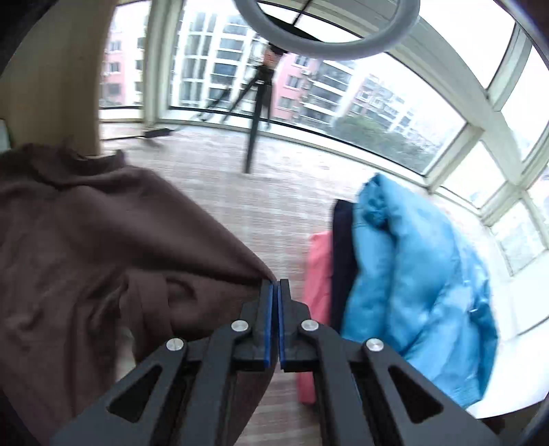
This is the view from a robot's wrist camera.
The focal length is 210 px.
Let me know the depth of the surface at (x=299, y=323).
Around 77 mm.
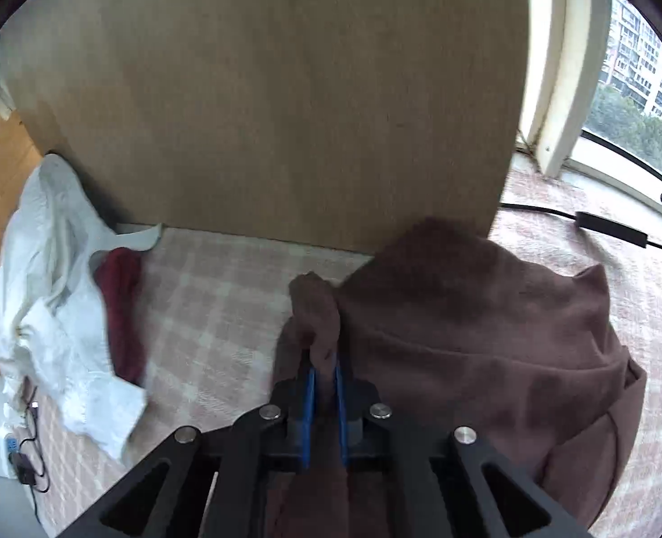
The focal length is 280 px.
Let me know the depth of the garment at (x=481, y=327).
Around 130 mm.
